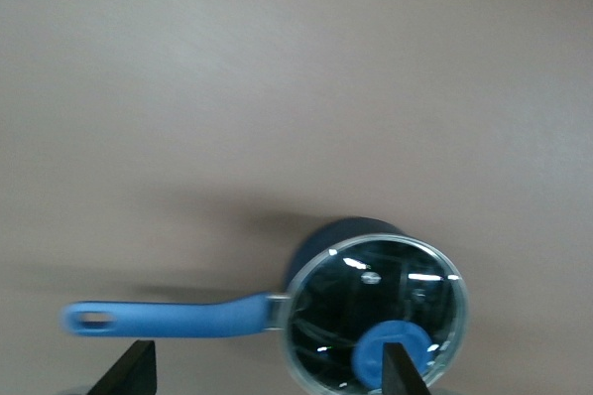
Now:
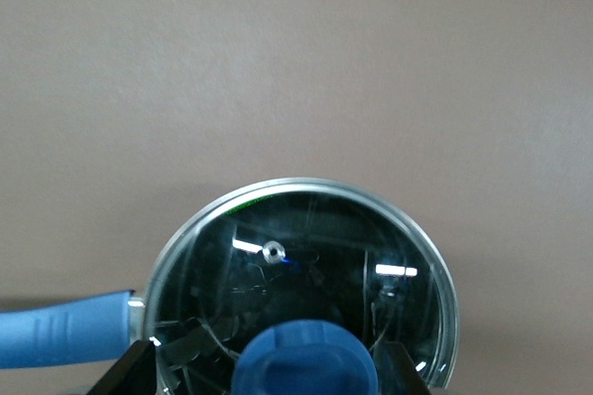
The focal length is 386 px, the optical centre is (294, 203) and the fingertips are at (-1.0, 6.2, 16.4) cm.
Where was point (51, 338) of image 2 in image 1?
[235, 322]
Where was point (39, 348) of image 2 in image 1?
[229, 328]
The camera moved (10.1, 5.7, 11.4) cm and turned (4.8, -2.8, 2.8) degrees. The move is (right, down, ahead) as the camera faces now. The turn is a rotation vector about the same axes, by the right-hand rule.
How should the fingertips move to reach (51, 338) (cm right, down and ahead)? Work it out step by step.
In image 1: (235, 322)
Lens distortion: small
With the camera's turn undone = (235, 322) rotated by (-4.8, 2.8, -2.8) degrees = (259, 360)
Shift in x = 259 − 51 = 208 px
Pixels from centre = 259 − 294 = -35 px
Depth = (focal length × move right − pixels from centre × move ahead) ÷ shift = (386 × 10.1 − (-35) × 11.4) ÷ 208 = (3898.6 − (-399)) ÷ 208 = 4297.6 ÷ 208 = 20.7 cm
Right of the camera ≈ -13.2 cm
Down from the camera ≈ 7.3 cm
Offset = (right, down, depth) − fingertips = (-13.2, 7.3, 20.7) − (-1.0, 6.2, 16.4) = (-12.2, 1.1, 4.3) cm
Between the fingers? no
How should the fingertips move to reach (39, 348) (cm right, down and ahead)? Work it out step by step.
In image 1: (229, 328)
Lens distortion: small
With the camera's turn undone = (229, 328) rotated by (-4.8, 2.8, -2.8) degrees = (254, 367)
Shift in x = 254 − 39 = 215 px
Pixels from centre = 254 − 294 = -40 px
Depth = (focal length × move right − pixels from centre × move ahead) ÷ shift = (386 × 10.1 − (-40) × 11.4) ÷ 215 = (3898.6 − (-456)) ÷ 215 = 4354.6 ÷ 215 = 20.3 cm
Right of the camera ≈ -13.6 cm
Down from the camera ≈ 7.7 cm
Offset = (right, down, depth) − fingertips = (-13.6, 7.7, 20.3) − (-1.0, 6.2, 16.4) = (-12.6, 1.5, 3.9) cm
Between the fingers? no
